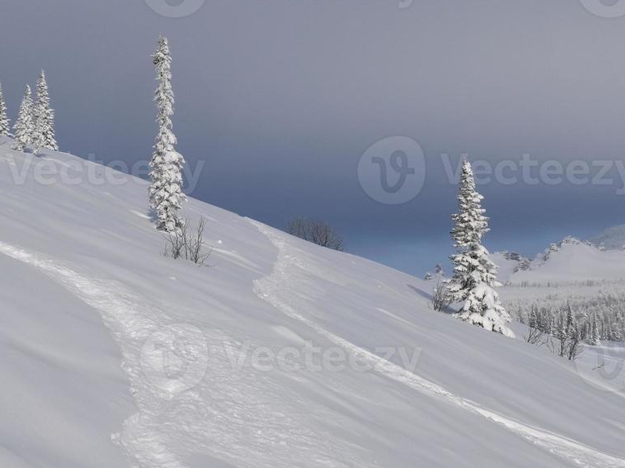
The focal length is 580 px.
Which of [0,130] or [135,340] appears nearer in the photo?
[135,340]

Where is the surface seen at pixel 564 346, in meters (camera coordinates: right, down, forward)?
(10.84, 4.89, 27.78)

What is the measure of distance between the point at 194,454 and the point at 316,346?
15.4ft

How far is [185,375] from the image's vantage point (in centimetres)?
617

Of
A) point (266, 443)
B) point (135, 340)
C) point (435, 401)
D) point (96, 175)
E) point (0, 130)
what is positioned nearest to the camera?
point (266, 443)

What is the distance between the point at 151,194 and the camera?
2176 centimetres

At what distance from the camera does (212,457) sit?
478 cm

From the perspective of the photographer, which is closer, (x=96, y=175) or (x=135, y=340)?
(x=135, y=340)

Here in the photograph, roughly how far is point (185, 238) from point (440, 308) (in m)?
18.5

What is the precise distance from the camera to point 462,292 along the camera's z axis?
3048 cm

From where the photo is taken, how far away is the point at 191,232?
2148cm

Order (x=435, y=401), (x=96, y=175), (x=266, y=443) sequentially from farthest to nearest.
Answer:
(x=96, y=175), (x=435, y=401), (x=266, y=443)

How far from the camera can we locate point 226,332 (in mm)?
8085

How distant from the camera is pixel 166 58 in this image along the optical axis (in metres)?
23.3

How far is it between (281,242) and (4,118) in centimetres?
3942

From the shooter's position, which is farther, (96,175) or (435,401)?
(96,175)

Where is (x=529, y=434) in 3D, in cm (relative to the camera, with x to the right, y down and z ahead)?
(317, 298, 945)

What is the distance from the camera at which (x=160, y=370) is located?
6.15m

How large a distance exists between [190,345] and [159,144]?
17230mm

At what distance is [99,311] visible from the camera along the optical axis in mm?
7287

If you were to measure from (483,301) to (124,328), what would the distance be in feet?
82.3

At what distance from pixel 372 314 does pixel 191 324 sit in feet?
24.9

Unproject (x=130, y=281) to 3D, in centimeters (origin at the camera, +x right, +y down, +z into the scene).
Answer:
(-289, 75, 884)
